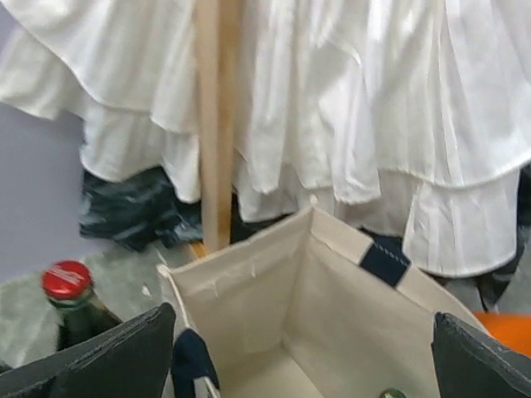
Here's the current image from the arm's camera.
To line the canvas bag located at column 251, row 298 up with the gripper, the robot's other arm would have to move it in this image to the right.
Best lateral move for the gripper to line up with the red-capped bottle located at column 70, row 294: left.
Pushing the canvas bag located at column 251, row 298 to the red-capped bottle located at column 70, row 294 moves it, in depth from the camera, closer
